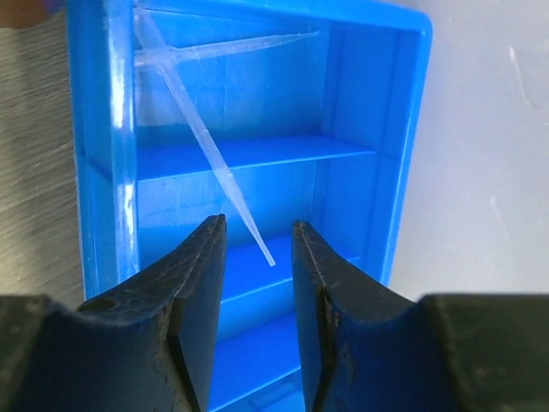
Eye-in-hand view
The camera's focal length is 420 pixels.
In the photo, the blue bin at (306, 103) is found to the right of the gripper.
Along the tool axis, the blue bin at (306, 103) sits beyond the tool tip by 17.0 cm.
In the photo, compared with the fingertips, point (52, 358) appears lower.
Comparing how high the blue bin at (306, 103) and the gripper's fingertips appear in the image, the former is higher.
